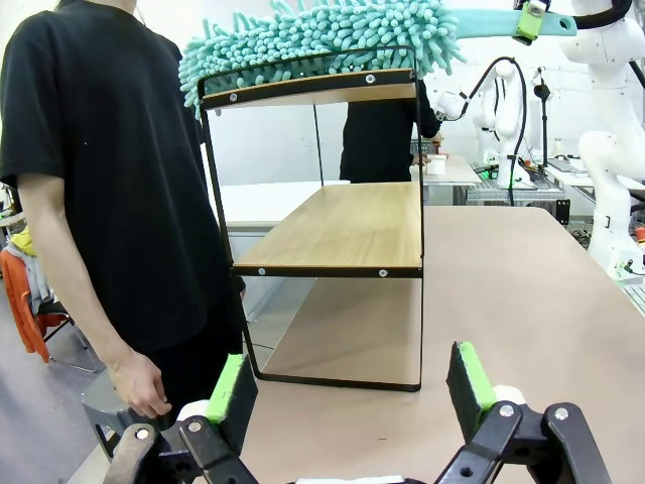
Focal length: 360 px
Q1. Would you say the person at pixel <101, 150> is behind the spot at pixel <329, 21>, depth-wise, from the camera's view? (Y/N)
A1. Y

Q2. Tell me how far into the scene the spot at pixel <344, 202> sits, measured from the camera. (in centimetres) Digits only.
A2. 58.4

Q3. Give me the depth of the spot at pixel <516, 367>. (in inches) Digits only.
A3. 16.0

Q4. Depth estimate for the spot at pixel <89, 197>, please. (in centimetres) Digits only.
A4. 43.6

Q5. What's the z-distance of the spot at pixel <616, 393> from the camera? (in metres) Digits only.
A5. 0.320

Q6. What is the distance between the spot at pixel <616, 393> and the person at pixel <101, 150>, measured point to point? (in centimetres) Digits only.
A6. 75.4

